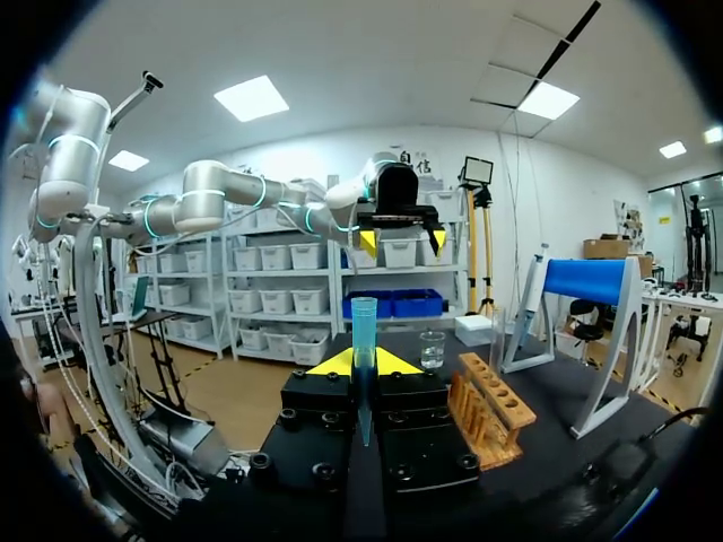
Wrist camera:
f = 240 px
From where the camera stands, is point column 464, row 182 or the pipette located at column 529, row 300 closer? pipette located at column 529, row 300
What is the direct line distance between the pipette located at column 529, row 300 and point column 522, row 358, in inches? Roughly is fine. 9
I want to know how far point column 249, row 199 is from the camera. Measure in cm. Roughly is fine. 65
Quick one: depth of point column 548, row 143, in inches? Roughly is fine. 92
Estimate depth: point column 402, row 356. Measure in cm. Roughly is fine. 65
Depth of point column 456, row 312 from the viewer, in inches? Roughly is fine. 78
